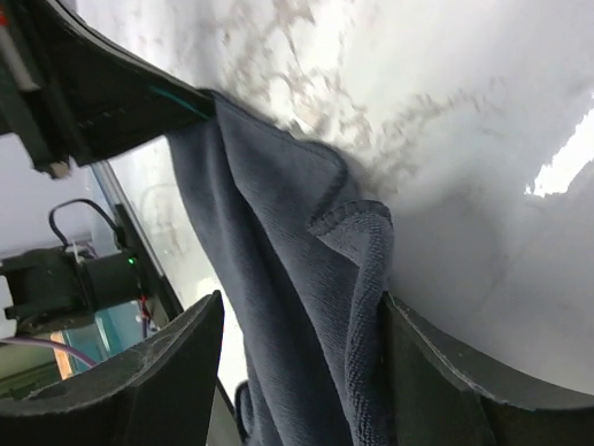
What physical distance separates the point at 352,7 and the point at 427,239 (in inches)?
3.67

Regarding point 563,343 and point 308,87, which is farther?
point 308,87

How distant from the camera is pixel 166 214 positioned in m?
0.45

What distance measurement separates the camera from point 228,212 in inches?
10.14

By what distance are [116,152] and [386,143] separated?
0.17 metres

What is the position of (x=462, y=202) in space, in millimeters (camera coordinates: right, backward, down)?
(56, -151, -7)

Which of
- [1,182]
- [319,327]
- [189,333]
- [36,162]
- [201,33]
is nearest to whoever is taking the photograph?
[189,333]

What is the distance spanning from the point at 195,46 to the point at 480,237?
23.3 centimetres

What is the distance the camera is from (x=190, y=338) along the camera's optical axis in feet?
0.35

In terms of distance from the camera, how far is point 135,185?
0.52m

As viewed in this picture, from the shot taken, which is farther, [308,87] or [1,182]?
[1,182]

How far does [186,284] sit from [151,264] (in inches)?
4.34

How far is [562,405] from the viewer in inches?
2.41

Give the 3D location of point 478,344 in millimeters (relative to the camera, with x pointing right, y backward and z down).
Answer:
(65, -157, 43)

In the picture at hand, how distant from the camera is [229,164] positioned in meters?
0.27

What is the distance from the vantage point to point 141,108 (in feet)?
0.87

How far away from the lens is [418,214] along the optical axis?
168 millimetres

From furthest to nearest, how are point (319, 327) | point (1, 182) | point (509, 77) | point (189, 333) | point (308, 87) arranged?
1. point (1, 182)
2. point (308, 87)
3. point (319, 327)
4. point (509, 77)
5. point (189, 333)

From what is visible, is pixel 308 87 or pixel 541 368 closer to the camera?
pixel 541 368

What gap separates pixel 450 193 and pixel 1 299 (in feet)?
1.50

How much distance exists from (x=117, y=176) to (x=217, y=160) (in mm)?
361

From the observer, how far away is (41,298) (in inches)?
18.18

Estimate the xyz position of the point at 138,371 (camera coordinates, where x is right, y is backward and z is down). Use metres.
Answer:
(-0.030, -0.085, 0.028)
